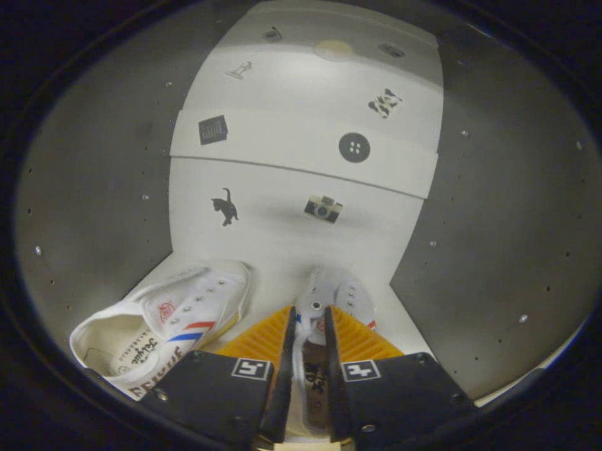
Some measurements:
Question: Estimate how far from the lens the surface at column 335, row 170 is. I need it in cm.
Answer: About 23.1 cm.

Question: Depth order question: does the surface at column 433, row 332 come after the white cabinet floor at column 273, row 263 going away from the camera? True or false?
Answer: False.

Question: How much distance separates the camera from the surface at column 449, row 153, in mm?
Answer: About 192 mm.

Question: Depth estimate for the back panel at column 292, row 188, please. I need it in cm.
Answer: About 23.9 cm.

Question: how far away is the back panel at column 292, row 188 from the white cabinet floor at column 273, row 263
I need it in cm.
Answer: About 11.8 cm.

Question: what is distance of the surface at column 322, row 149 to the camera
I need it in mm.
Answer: About 224 mm.

